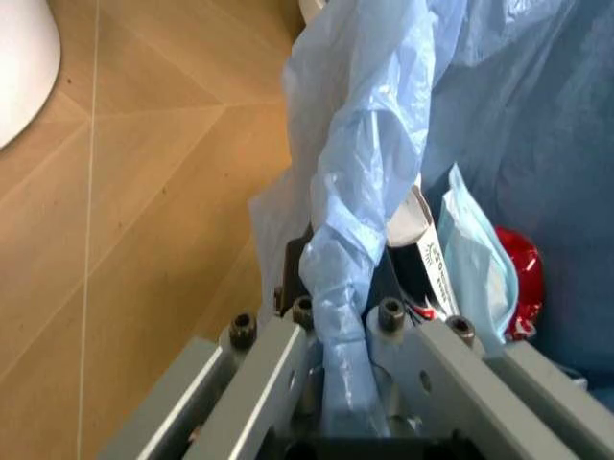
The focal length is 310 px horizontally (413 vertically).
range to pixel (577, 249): 19 centimeters.
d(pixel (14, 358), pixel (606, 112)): 54 centimeters.
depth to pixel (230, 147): 49 centimeters.
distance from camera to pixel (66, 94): 47 centimeters.
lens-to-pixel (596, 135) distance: 17 centimeters.
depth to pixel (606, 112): 16 centimeters.
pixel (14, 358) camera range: 34 centimeters.
